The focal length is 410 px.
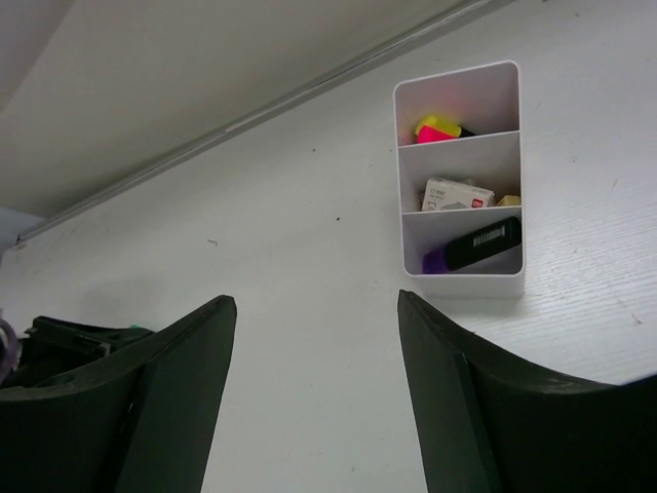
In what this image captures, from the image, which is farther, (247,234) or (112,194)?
(112,194)

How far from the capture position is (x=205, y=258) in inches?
21.29

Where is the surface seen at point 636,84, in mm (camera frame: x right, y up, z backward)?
(293, 157, -384)

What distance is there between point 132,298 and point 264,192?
244 millimetres

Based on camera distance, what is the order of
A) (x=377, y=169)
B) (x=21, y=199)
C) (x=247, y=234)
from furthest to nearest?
(x=21, y=199), (x=247, y=234), (x=377, y=169)

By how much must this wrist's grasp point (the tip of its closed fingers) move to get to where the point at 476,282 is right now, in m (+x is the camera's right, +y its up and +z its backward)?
(0.124, -0.008, -0.181)

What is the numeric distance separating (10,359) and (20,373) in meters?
0.05

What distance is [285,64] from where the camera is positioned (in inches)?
22.21

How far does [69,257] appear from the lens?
678 mm

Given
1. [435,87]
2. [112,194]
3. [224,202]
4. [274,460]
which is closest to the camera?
[435,87]

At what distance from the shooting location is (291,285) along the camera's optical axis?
46.9cm

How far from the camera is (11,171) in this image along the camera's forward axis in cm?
68.5

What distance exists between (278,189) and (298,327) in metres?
0.19

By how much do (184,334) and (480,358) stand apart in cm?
7.1

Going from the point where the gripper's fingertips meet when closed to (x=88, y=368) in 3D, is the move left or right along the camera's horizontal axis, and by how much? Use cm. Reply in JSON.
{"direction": "left", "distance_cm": 4.3}

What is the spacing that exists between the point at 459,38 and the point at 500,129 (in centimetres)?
20.2

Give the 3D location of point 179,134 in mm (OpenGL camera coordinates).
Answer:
(-243, 185, -649)

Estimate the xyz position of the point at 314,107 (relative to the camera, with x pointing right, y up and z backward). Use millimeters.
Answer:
(-22, 195, -557)

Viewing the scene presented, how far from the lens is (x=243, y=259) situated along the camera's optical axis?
1.680ft

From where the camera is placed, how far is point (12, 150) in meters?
0.64

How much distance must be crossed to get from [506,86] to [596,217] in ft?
0.48

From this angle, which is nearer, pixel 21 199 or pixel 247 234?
pixel 247 234

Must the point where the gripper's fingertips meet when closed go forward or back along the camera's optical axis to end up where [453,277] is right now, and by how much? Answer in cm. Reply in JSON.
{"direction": "forward", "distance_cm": 17.3}

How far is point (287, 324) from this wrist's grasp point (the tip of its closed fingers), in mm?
312

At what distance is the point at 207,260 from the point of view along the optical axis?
537 millimetres

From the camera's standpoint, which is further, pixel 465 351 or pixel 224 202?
pixel 224 202

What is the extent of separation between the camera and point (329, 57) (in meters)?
0.57
